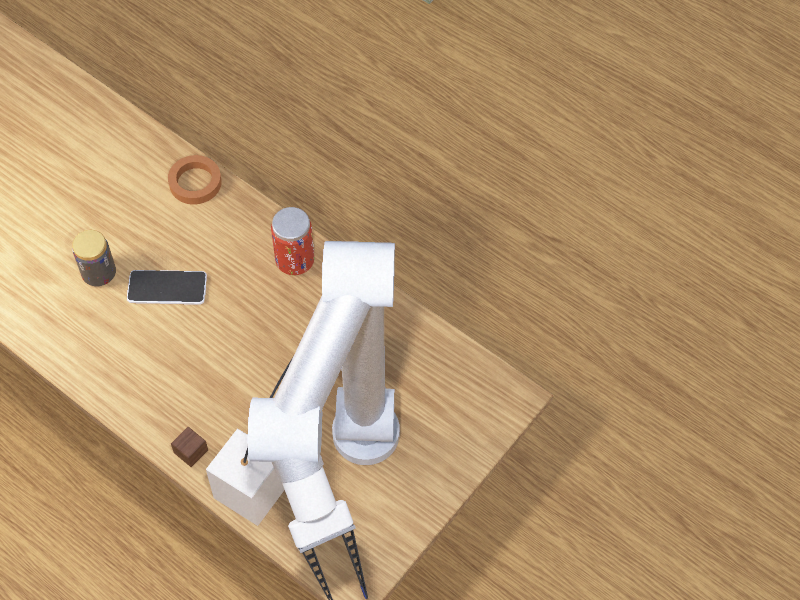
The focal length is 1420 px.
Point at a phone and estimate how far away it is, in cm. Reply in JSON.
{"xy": [167, 287], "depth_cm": 290.7}
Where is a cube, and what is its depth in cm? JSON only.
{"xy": [189, 446], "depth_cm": 268.6}
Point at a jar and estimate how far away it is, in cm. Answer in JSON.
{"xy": [292, 241], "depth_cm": 282.3}
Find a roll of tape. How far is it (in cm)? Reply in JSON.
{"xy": [193, 164], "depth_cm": 305.4}
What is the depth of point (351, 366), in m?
2.403
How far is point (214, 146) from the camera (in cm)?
400.0
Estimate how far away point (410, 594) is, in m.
3.349
